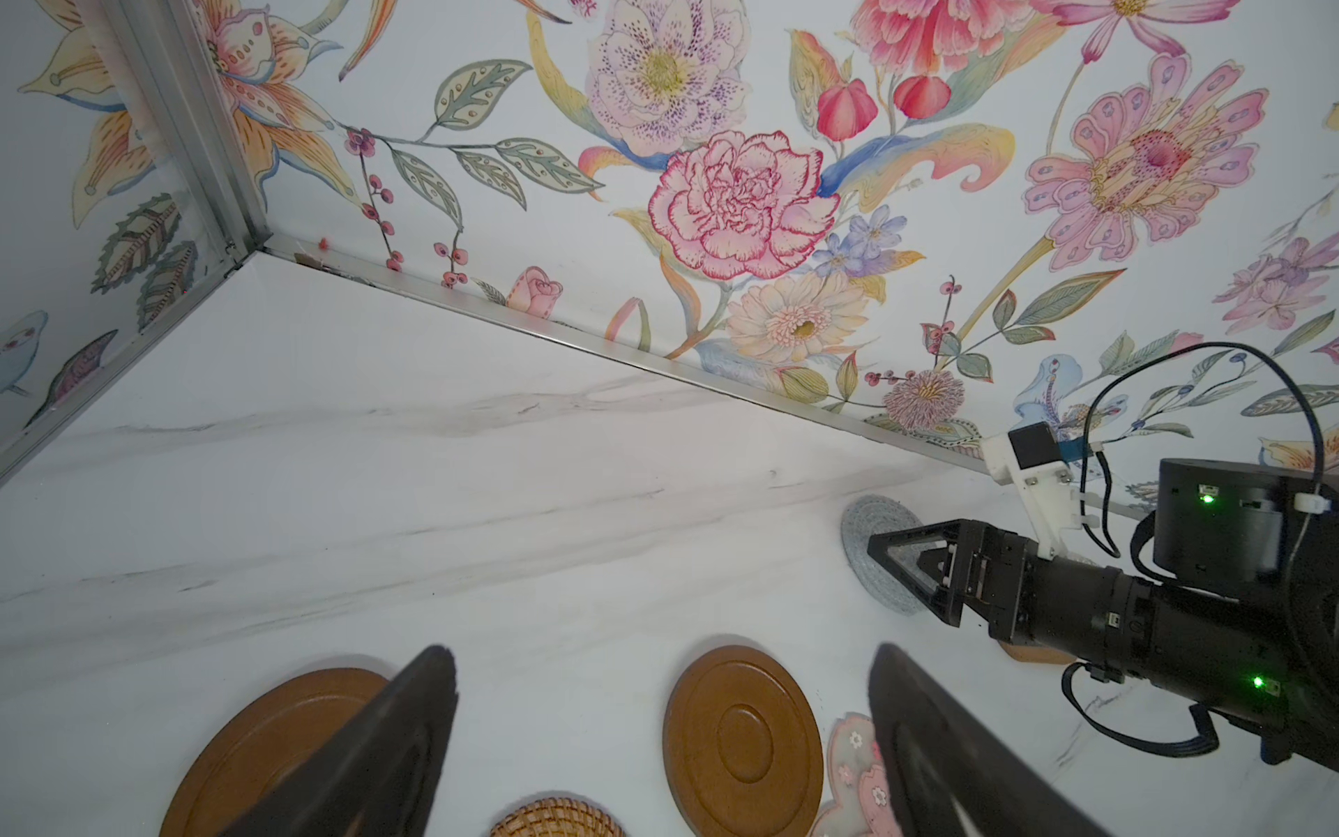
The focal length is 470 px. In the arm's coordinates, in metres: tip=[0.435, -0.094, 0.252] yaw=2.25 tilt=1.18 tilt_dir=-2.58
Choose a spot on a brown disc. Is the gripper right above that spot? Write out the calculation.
Brown disc: at (741, 730)
Where the gripper would land: (537, 779)
Offset right in the image ~ 0.129 m
Offset up in the image ~ 0.026 m
Image right, in the arm's axes = (cos(yaw), sin(yaw)) = (cos(2.25), sin(2.25)) = (-0.628, 0.778)
Image up, in the arm's axes = (-sin(yaw), cos(yaw)) = (-0.778, -0.628)
Move = offset right * image right + offset up * image up = 0.129 * (-0.628, 0.778) + 0.026 * (-0.778, -0.628) = (-0.101, 0.084) m
Target = tip + move = (0.435, -0.094) + (-0.101, 0.084) = (0.334, -0.010) m
Length of the move = sqrt((-0.101)**2 + 0.084**2) = 0.131 m
Lined up (within 0.02 m)? 0.131 >= 0.02, so no
